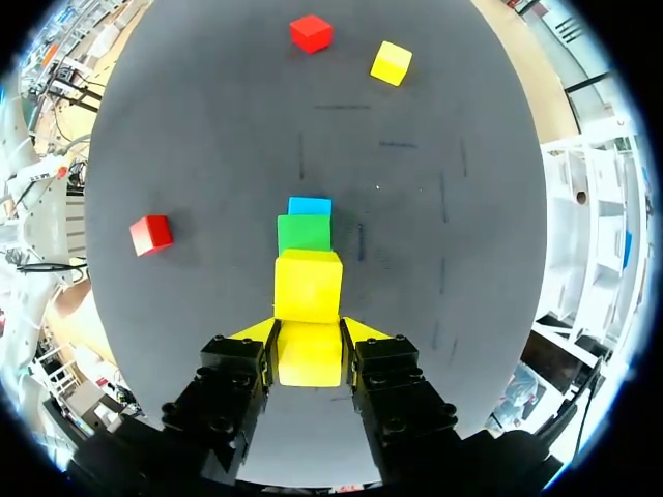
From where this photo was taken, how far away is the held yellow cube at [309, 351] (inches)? 3.5 inches.
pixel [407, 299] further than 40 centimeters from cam Nope.
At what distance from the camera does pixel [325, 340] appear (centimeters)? 9.0 centimeters.
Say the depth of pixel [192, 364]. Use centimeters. 19.9 centimeters.
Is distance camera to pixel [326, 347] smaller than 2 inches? Nope.
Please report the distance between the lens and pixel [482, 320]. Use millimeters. 190 millimeters.
